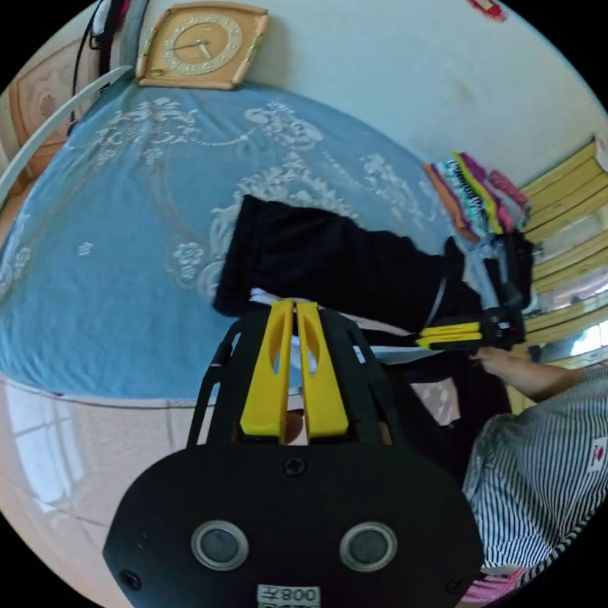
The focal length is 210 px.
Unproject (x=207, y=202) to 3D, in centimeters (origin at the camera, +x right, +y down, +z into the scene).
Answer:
(-27.7, -29.7, 51.7)

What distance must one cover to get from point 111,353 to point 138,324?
0.314 ft

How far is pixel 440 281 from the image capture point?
83.7 centimetres

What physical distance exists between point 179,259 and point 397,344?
2.258ft

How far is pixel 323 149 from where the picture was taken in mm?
838

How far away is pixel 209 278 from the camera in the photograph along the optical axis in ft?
1.522

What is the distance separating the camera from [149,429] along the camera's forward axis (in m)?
0.910

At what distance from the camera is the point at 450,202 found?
52.02 inches

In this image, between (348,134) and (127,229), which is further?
(348,134)

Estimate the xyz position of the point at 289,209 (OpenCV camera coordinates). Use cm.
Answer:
(-3.7, -25.3, 51.8)

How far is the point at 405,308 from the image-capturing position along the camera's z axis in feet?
2.229

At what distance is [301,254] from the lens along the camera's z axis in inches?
19.61

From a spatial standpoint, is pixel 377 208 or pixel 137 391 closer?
pixel 137 391

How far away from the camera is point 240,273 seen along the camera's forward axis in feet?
1.414

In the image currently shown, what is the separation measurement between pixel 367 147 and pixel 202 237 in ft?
3.924

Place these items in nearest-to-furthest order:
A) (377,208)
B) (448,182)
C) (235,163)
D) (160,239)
(160,239) → (235,163) → (377,208) → (448,182)

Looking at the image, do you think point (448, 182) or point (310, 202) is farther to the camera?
point (448, 182)

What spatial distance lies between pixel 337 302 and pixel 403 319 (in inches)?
11.51

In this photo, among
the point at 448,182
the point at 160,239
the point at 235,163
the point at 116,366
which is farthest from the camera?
the point at 448,182

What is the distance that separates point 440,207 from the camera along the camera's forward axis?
1.308m

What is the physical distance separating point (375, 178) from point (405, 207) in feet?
0.752

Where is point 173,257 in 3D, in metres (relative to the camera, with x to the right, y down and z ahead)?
(-0.319, -0.118, 0.436)

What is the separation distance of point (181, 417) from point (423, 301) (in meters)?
1.464
